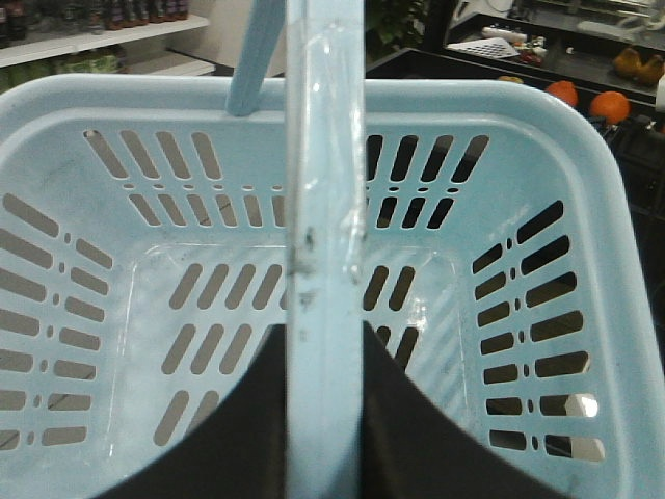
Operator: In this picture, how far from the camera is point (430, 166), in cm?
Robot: 35.3
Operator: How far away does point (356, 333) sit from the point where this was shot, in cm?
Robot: 8.8
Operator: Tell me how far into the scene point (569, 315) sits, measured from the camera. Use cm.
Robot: 22.9
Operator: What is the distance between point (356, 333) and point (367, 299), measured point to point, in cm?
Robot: 25.7
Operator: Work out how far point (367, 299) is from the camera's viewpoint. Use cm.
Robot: 34.2
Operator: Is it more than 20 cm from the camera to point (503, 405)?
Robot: Yep.
